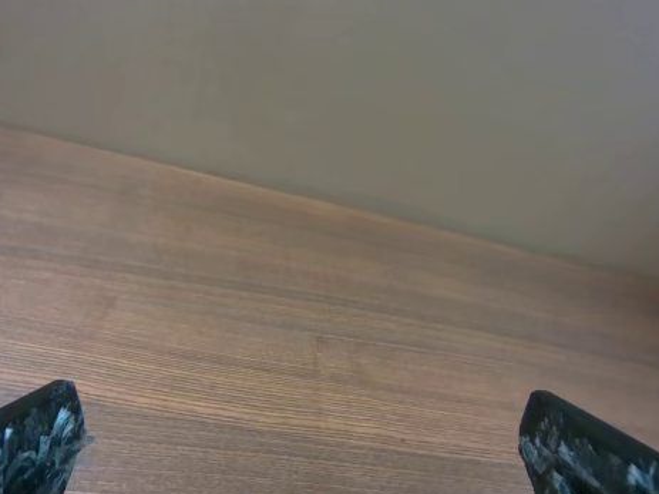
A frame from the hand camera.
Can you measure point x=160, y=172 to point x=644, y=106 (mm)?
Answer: Approx. 637 mm.
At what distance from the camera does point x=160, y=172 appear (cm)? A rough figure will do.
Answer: Approx. 56 cm.
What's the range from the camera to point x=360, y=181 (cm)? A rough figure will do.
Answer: Approx. 64 cm.
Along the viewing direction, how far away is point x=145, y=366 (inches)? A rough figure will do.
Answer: Approx. 12 in.
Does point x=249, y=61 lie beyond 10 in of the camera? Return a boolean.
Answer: True
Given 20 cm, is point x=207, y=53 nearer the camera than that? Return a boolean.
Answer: False
